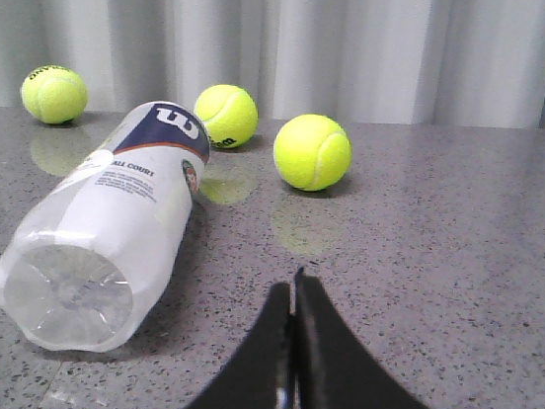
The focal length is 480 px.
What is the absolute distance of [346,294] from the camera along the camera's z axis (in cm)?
29.2

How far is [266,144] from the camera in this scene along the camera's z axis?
546 mm

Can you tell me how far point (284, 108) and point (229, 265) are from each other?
38.1 centimetres

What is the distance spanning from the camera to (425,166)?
19.83 inches

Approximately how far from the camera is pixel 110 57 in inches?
24.28

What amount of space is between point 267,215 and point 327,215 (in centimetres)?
4.8

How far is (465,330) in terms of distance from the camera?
0.267 m

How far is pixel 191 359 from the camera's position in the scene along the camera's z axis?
241mm

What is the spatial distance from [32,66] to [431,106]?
53.5 cm

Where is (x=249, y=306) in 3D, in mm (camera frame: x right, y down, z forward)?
(-13, 57, 277)

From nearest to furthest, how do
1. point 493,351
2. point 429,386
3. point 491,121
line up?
point 429,386 → point 493,351 → point 491,121

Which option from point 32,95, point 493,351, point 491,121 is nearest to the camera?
point 493,351

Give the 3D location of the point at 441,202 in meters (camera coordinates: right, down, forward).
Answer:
(0.148, -0.002, 0.423)

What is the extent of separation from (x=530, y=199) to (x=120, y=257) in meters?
0.376

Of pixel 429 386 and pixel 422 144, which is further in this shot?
pixel 422 144

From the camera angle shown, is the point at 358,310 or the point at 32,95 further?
the point at 32,95

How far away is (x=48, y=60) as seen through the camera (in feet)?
2.133

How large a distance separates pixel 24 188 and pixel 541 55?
2.023ft

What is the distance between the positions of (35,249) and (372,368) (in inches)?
7.11

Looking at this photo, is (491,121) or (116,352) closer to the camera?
(116,352)

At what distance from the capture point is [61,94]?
0.549 metres

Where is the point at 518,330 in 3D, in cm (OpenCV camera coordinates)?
(13.5, 6.9, 26.9)

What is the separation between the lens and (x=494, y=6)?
0.600 meters
